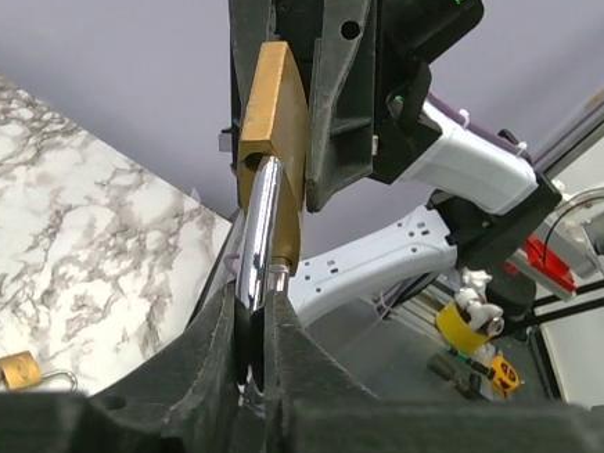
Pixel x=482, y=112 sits 29 inches from the camera.
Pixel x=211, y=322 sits 5 inches from the camera.
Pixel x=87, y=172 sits 29 inches from the camera.
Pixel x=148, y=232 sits 29 inches from the camera.
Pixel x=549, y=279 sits 56 inches from the camera.
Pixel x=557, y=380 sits 110 inches from the camera.
